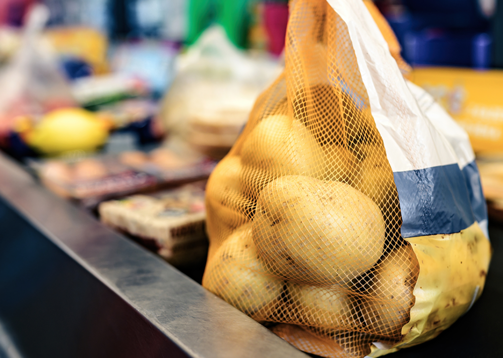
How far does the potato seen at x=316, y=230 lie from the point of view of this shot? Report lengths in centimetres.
approx. 49.2 centimetres
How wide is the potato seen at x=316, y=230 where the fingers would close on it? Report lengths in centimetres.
approx. 7.6 centimetres
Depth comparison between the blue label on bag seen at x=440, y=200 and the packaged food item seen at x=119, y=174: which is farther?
the packaged food item
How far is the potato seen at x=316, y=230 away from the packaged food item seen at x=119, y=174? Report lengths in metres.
approx. 0.400 metres
